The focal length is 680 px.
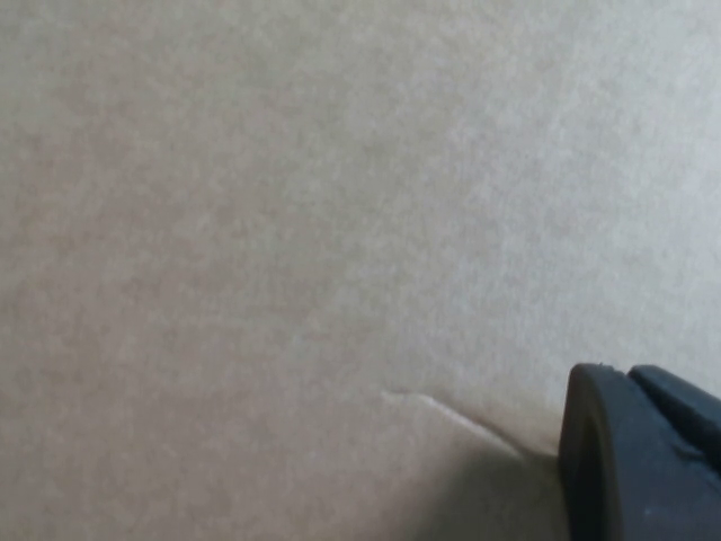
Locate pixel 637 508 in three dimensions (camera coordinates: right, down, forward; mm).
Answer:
(30, 25, 76)

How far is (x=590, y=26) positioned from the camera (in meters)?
0.180

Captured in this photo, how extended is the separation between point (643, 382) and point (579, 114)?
0.079 metres

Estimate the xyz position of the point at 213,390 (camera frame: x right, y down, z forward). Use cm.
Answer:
(-2.8, 2.1, 12.7)

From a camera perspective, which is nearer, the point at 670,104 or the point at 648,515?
the point at 648,515

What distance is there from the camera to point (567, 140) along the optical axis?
0.162m

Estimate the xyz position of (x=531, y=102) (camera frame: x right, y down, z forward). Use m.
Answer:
(0.040, -0.042, 0.165)

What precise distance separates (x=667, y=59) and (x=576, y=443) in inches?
4.61

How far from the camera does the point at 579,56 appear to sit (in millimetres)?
175

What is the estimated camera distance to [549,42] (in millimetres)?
175

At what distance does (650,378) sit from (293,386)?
62 mm

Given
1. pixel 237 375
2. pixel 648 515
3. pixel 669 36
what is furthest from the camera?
pixel 669 36

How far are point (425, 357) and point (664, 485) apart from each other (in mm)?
59

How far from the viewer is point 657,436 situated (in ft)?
0.301

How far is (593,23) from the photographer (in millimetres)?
181

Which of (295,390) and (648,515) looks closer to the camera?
(648,515)

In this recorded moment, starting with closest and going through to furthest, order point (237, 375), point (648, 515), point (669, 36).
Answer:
point (648, 515), point (237, 375), point (669, 36)

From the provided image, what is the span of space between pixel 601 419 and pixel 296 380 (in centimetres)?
5.7

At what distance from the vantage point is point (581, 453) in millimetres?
106

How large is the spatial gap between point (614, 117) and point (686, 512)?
11.5cm

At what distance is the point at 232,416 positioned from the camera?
12.6 cm

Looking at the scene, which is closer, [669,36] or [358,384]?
[358,384]

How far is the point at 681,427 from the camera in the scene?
0.315 ft
